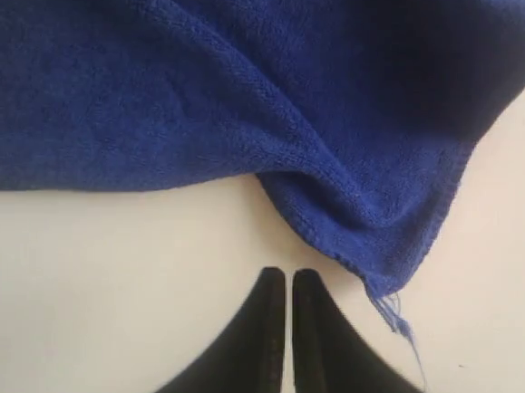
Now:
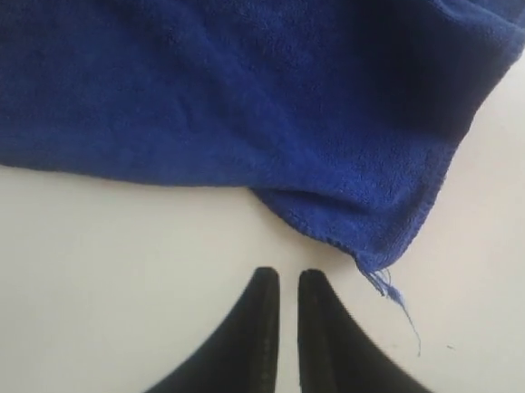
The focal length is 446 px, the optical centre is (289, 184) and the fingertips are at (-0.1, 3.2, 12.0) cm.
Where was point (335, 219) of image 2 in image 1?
[342, 231]
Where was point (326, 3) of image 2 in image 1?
out of view
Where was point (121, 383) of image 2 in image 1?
out of view
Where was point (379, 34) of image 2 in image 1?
[387, 18]
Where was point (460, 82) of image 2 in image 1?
[485, 79]
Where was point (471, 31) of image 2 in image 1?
[504, 13]
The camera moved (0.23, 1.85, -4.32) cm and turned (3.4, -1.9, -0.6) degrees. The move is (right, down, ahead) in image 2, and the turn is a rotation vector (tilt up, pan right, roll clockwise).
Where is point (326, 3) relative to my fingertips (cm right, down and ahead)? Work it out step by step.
In image 1: out of view, so can't triangulate
Estimated depth ≈ 23.4 cm
Right of the camera = (x − centre x) × depth ÷ focal length = (326 − 289) × 23.4 ÷ 446 = 1.9 cm
Down from the camera = (y − centre y) × depth ÷ focal length = (3 − 184) × 23.4 ÷ 446 = -9.5 cm
Offset = (right, down, depth) − fingertips = (1.9, -9.5, 23.4) − (-0.1, 3.2, 12.0) = (2.0, -12.7, 11.4) cm
Between the fingers? no
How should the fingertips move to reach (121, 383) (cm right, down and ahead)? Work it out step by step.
In image 1: out of view, so can't triangulate
Estimated depth ≈ 22.7 cm
Right of the camera ≈ -8.4 cm
Down from the camera ≈ 10.1 cm
Offset = (right, down, depth) − fingertips = (-8.4, 10.1, 22.7) − (-0.1, 3.2, 12.0) = (-8.3, 6.9, 10.7) cm
Between the fingers? no
